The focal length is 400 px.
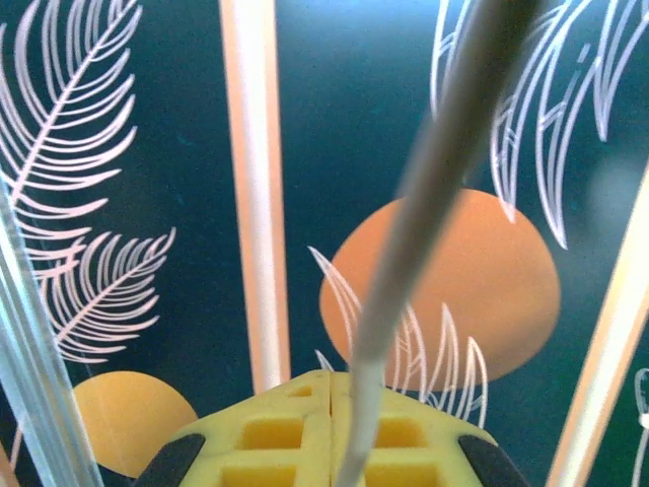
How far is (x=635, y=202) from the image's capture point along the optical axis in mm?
342

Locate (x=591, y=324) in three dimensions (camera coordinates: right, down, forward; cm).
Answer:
(26.5, 7.7, 39.1)

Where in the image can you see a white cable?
(406, 254)

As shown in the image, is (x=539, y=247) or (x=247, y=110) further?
(x=539, y=247)

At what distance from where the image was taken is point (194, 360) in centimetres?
43.9

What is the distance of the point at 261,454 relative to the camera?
59 millimetres

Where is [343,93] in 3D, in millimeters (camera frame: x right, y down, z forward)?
(17, -122, 323)

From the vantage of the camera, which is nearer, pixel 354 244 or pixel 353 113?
pixel 353 113

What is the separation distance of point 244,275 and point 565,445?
16.22 inches

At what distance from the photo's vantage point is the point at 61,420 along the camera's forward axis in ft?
1.52

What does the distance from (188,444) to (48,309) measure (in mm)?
455

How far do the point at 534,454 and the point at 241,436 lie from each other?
520 millimetres

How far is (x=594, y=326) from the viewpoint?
1.287 feet

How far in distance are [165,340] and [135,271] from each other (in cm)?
8.5

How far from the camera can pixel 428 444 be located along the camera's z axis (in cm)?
6.3

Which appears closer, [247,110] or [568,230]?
[247,110]

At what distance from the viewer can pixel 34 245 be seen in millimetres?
393

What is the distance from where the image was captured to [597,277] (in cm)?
37.1
